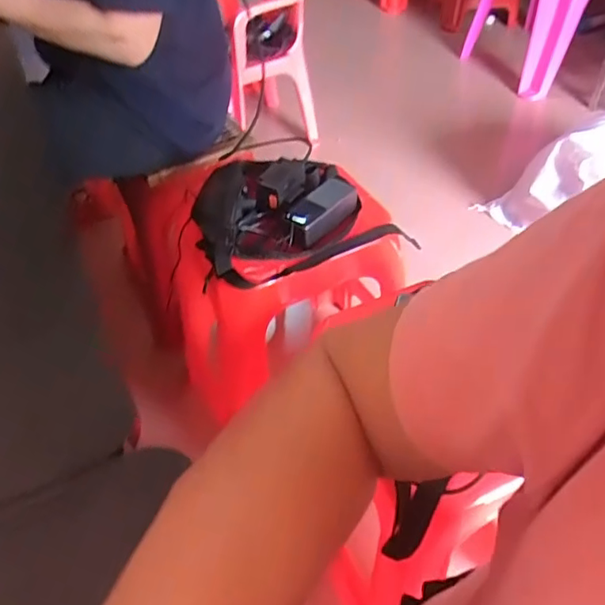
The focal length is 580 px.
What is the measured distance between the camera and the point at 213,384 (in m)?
1.086

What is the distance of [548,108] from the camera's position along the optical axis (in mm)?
2139

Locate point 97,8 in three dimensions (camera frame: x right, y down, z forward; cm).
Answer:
(-27.7, -39.6, 78.3)

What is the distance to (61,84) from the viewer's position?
100.3 centimetres

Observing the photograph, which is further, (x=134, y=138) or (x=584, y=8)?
(x=584, y=8)

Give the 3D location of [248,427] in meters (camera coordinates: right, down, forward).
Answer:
(-0.029, 0.067, 0.314)

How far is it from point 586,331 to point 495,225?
60.96 inches

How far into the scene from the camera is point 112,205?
1.478 meters

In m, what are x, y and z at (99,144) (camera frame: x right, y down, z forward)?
(-0.371, -0.289, 1.062)

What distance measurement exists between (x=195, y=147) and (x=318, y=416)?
818mm

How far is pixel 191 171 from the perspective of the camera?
1109 millimetres

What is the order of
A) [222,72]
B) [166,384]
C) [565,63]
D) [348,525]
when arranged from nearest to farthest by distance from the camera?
[348,525] < [222,72] < [166,384] < [565,63]

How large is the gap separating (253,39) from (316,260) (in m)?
1.095

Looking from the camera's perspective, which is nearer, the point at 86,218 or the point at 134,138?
the point at 134,138

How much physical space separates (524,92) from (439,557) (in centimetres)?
195.1

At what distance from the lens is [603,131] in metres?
1.384

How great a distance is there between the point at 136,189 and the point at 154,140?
135 mm

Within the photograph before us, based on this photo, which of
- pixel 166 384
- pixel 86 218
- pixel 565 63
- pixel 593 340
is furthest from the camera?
pixel 565 63

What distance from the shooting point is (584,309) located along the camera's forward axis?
21.2 cm

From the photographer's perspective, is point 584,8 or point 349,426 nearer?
point 349,426

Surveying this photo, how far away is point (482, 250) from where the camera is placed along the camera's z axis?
1.654 meters

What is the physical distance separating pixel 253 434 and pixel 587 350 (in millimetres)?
174

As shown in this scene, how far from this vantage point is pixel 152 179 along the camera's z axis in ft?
3.433
